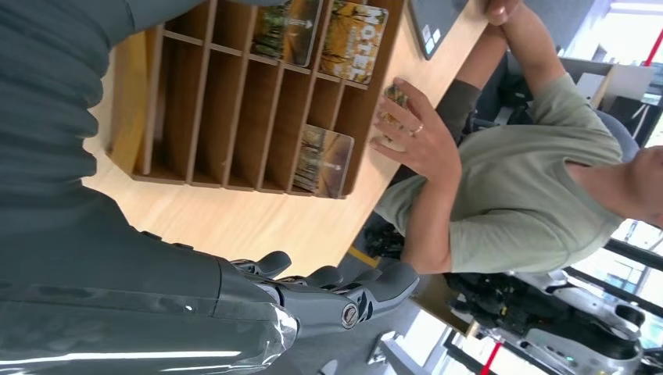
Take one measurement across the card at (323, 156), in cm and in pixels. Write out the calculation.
Real span ≈ 5.9 cm
Endpoints: (315, 194), (330, 131)
Apparent span = √((330 - 315)² + (194 - 131)²) = 65 px
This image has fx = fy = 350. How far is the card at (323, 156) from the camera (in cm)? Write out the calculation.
Depth = focal length × real span / apparent span = 350 × 5.9 / 65 = 31.8 cm
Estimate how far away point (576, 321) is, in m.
1.02
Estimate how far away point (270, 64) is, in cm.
26.9
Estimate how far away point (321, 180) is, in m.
0.32
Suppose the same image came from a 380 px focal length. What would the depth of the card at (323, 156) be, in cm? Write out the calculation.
Depth = focal length × real span / apparent span = 380 × 5.9 / 65 = 34.5 cm
